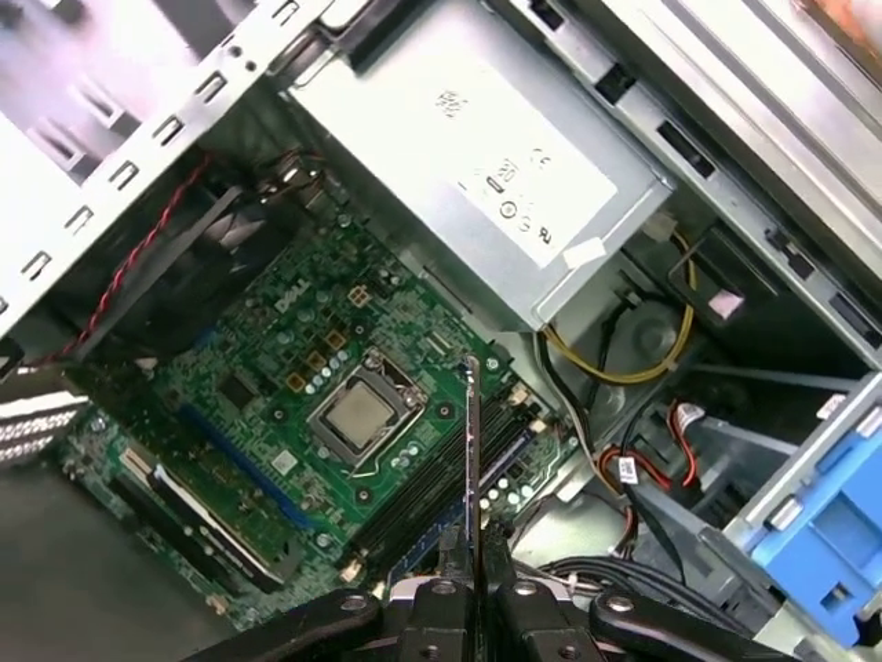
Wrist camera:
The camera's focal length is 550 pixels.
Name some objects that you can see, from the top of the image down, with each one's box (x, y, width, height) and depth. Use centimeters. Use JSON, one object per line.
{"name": "square metal CPU", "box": [285, 0, 385, 331], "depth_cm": 20.8}
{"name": "black cooling fan", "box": [14, 159, 284, 204], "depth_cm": 20.6}
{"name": "green computer motherboard", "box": [61, 208, 512, 421], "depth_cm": 34.9}
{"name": "yellow cable", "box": [543, 233, 154, 152], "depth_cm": 33.0}
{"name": "black cable bundle", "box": [586, 301, 45, 114], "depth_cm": 36.2}
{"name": "black cable bundle", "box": [533, 334, 62, 123], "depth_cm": 34.9}
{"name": "square metal CPU", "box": [307, 348, 119, 120], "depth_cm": 34.4}
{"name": "black cable bundle", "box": [620, 400, 66, 186], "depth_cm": 29.1}
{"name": "black cable bundle", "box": [539, 557, 212, 79], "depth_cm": 29.0}

